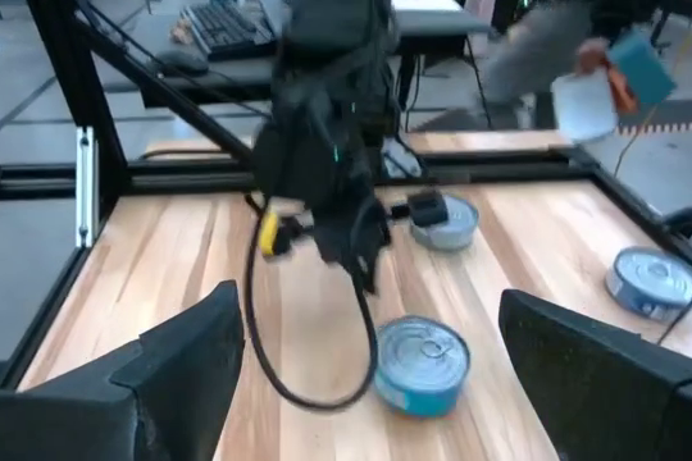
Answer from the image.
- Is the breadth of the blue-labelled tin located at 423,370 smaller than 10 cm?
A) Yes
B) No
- A
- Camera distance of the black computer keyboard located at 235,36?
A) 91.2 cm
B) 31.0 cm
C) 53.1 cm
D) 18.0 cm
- A
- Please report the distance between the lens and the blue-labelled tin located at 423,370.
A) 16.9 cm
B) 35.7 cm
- B
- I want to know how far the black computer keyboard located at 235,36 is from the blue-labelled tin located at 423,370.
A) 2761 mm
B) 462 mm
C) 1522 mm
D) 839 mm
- D
